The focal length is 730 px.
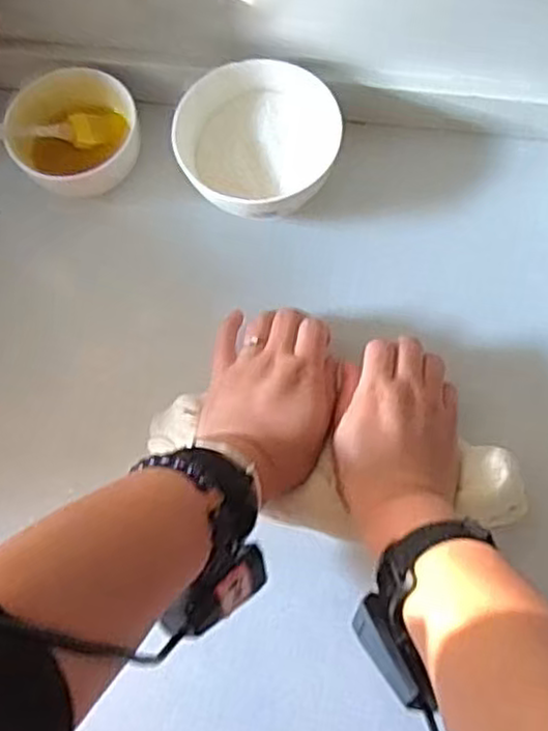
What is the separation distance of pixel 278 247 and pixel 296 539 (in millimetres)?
249

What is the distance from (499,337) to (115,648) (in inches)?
14.64

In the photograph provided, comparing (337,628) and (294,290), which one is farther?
(294,290)

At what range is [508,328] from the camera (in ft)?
1.931

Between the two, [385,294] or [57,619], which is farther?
[385,294]

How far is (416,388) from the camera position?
499 millimetres

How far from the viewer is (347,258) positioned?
2.072 ft

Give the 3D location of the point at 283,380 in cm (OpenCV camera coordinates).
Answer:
(0.7, 0.9, 49.7)

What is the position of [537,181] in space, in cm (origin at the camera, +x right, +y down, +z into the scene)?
(22.3, -15.5, 60.8)

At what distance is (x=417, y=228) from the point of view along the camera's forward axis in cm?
62.3

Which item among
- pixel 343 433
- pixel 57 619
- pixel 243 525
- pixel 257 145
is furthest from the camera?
pixel 257 145

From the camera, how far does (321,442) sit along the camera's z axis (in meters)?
0.509

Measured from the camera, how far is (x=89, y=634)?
0.328 m

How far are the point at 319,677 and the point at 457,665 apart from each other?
0.192 m

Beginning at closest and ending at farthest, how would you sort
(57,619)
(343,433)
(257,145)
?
(57,619)
(343,433)
(257,145)

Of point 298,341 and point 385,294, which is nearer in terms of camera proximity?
point 298,341

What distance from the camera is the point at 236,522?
16.86 inches

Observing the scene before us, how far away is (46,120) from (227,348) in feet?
0.849

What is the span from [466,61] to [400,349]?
0.257m

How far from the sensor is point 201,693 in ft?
1.686

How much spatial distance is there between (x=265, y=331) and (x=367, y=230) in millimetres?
157

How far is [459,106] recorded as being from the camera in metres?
0.614

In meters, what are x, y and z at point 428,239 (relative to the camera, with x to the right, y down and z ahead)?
(0.133, -0.109, 0.623)
